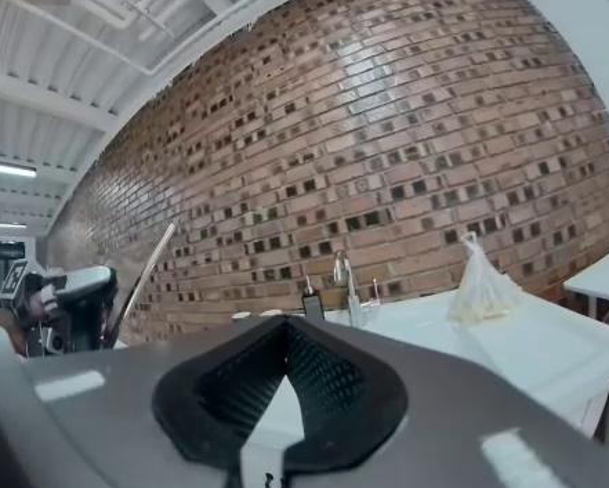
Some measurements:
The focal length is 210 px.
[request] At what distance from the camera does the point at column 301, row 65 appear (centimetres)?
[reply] approximately 72.0 cm
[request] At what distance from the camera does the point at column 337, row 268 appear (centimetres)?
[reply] approximately 70.1 cm
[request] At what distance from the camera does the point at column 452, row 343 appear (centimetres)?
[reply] approximately 45.9 cm
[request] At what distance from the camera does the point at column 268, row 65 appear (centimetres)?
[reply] approximately 77.7 cm
